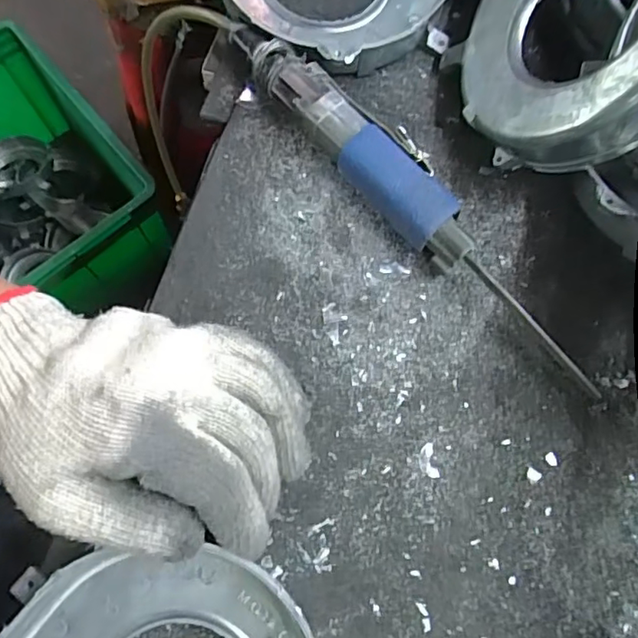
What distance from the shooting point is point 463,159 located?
1.171ft

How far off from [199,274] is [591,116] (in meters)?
0.219

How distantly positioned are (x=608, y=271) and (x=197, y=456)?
253 millimetres

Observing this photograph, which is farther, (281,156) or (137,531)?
(281,156)

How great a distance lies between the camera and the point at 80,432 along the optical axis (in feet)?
0.788

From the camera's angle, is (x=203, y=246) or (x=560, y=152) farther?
(x=203, y=246)

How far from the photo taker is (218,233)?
33.9cm

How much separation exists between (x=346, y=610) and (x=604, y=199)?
9.67 inches

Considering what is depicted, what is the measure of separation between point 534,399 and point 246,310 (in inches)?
6.61

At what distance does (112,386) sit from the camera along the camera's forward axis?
0.245 metres

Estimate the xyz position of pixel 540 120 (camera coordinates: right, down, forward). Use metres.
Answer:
(0.115, -0.103, 0.300)

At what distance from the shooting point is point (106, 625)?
11.17 inches

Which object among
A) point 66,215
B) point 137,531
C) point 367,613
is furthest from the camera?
point 66,215

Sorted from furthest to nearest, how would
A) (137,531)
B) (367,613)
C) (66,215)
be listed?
(66,215), (367,613), (137,531)

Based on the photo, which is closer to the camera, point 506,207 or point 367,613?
point 367,613

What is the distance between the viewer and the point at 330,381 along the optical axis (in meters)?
0.321

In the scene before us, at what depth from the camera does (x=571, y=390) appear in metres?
0.321

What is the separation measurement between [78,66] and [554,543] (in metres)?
1.233

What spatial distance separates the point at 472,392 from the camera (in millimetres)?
320

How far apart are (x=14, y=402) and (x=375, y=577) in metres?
0.192

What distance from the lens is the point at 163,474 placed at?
24.0 centimetres

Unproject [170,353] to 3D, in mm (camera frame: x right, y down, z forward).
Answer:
(-68, 16, 265)

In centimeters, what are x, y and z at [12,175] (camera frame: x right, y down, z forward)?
(-57.2, -26.9, 108.1)
